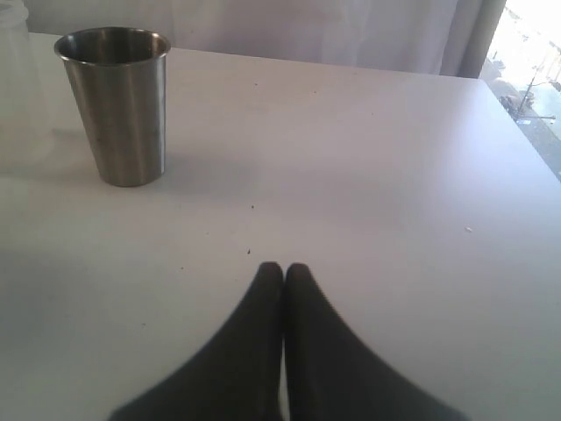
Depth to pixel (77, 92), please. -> 35.3 centimetres.
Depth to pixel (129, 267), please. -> 32.9 centimetres.
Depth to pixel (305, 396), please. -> 6.4 centimetres.
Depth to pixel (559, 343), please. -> 30.1 centimetres.
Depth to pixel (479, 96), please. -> 66.3 centimetres.
